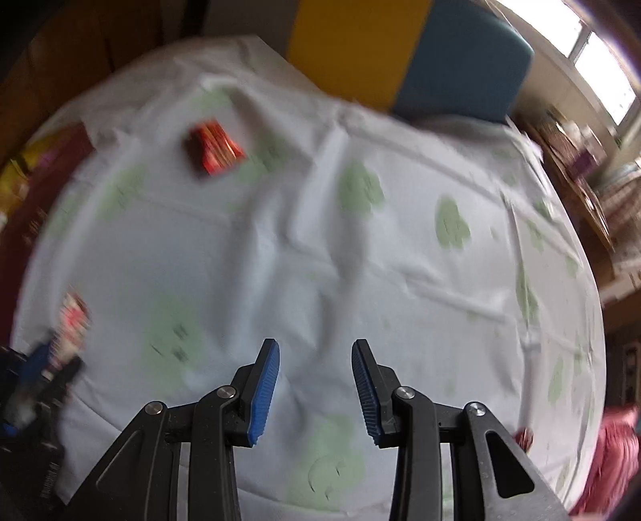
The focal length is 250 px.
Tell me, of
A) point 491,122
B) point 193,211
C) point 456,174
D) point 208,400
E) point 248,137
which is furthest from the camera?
point 491,122

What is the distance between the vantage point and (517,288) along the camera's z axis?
0.209m

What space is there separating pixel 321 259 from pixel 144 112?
31.9cm

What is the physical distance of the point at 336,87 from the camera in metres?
0.621

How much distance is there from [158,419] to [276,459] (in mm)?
95

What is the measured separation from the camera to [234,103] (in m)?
0.234

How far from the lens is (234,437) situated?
0.062 metres

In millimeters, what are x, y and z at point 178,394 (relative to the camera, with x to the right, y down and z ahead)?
(-86, 72, 126)

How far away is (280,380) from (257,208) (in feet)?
0.423

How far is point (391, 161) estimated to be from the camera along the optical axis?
237 millimetres

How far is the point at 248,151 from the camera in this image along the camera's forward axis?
0.208 m

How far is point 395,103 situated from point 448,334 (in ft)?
2.517

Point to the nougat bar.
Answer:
(74, 321)

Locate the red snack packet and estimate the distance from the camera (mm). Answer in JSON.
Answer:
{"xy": [214, 150], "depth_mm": 181}

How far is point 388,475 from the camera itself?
0.124m

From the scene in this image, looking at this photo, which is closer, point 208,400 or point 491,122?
point 208,400

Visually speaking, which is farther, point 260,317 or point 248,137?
point 248,137

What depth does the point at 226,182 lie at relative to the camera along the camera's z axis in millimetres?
190

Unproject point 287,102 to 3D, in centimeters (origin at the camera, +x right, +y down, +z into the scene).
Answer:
(-3.3, -21.6, 24.3)
